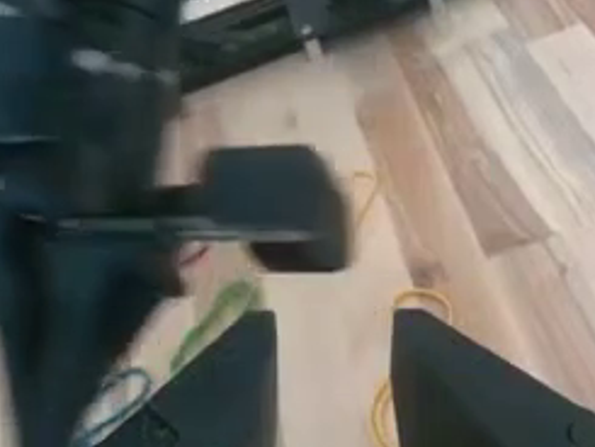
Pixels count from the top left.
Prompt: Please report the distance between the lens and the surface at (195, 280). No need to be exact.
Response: Looks like 51 cm.

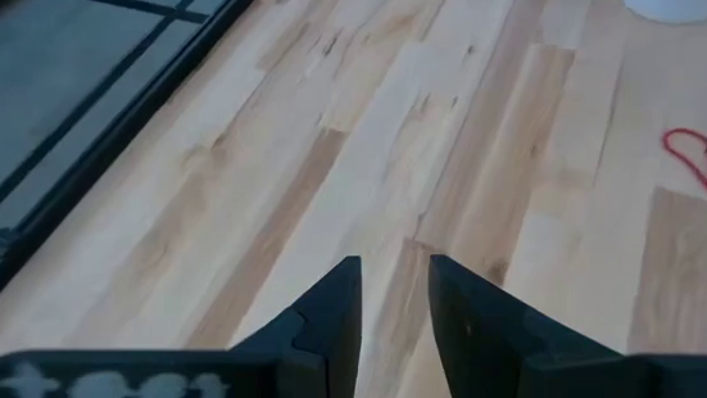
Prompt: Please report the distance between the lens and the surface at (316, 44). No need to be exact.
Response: Looks like 49 cm.

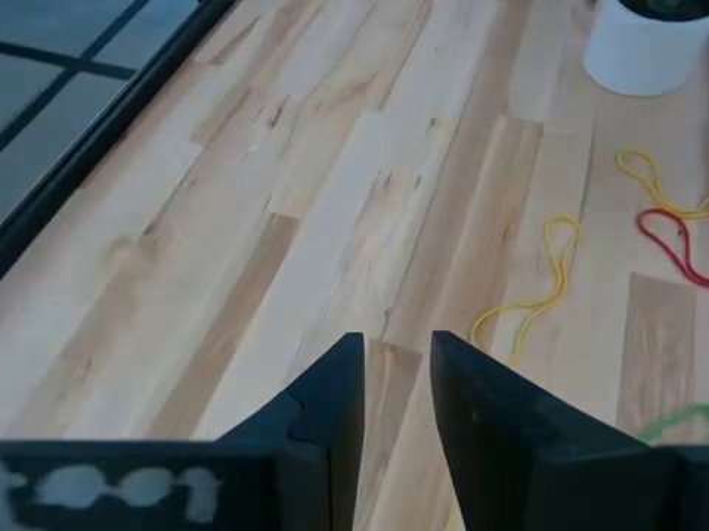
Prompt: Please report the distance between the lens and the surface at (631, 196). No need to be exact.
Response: Looks like 40 cm.

